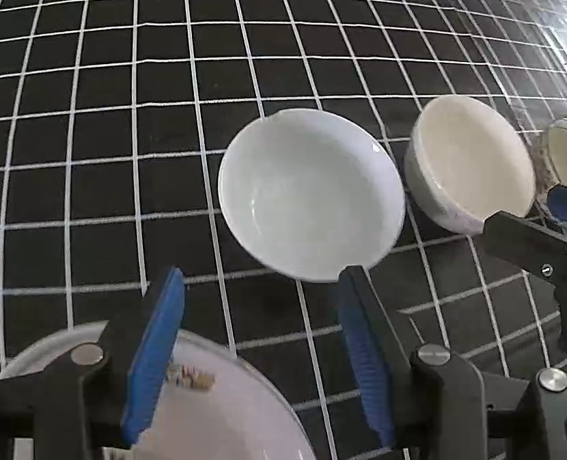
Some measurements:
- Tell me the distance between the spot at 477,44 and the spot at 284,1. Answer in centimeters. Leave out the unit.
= 23.0
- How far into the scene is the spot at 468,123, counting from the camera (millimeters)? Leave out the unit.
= 296
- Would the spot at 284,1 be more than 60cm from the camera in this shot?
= no
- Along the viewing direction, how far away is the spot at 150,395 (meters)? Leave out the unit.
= 0.083
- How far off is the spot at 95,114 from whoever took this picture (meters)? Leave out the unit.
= 0.278
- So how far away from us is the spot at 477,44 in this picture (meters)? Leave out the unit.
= 0.408
